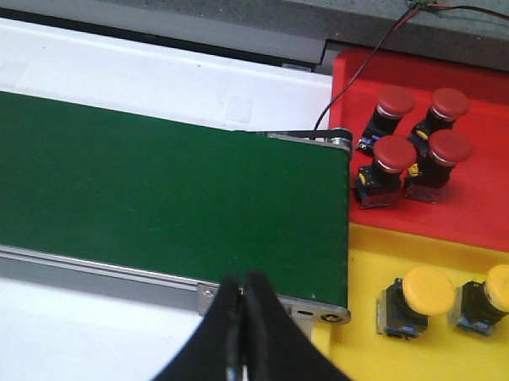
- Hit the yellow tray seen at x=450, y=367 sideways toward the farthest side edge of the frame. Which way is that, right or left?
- left
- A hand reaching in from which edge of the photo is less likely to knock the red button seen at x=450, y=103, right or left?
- left
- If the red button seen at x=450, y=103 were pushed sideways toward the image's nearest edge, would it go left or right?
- right
